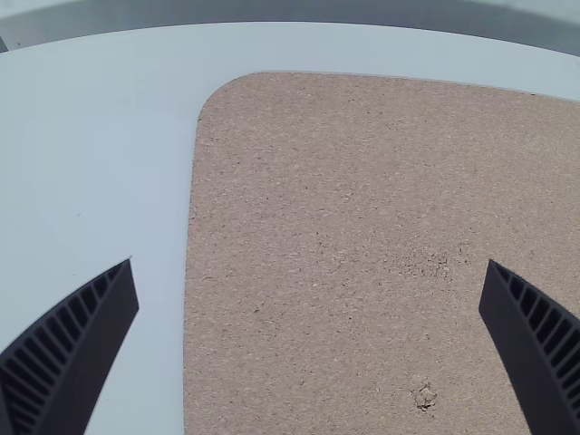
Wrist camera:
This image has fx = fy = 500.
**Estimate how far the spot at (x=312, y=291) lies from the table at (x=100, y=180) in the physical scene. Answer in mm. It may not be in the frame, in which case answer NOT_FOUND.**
Just about 134 mm.

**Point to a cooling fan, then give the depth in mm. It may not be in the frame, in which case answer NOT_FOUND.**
NOT_FOUND

